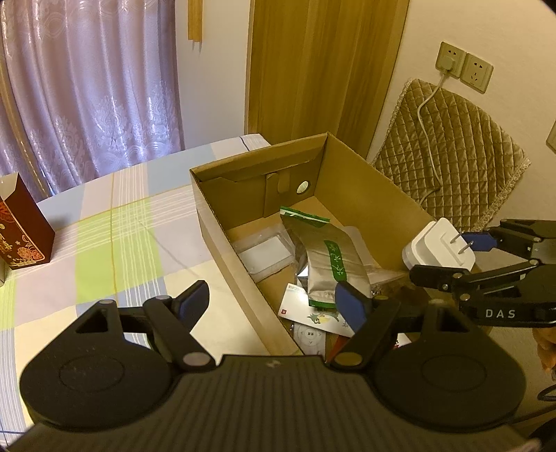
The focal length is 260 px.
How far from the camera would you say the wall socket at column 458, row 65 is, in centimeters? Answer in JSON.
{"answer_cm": 46}
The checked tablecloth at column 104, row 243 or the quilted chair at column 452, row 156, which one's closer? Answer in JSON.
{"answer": "checked tablecloth"}
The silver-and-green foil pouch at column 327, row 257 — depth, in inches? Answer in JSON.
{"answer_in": 11}
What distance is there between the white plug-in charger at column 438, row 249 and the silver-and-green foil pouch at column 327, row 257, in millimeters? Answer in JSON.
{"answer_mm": 120}
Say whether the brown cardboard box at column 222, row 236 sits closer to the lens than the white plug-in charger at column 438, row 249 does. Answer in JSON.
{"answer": false}
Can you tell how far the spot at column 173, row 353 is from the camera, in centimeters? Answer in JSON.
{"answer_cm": 6}
